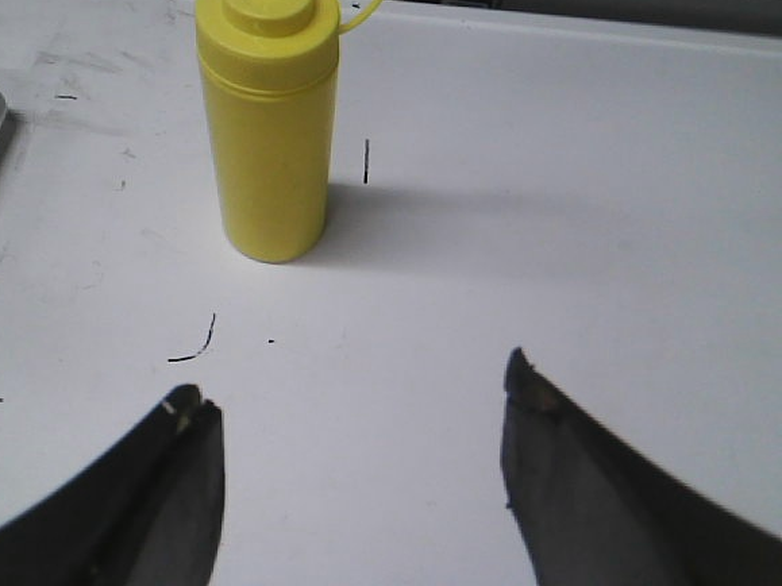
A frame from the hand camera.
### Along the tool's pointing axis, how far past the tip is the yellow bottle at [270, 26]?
I'd say 18.1 cm.

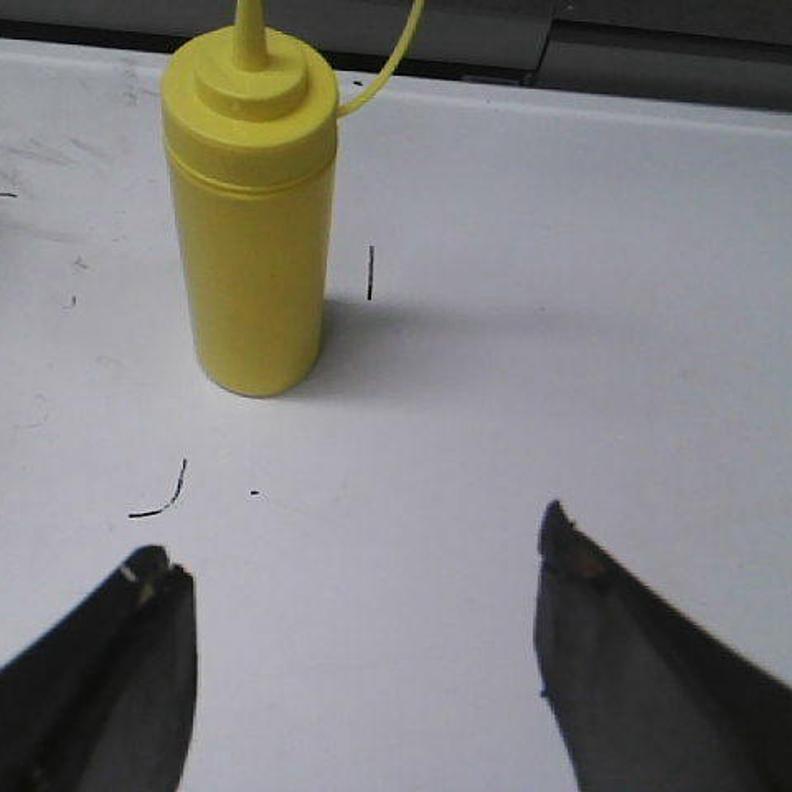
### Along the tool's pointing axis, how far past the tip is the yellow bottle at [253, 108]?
I'd say 18.1 cm.

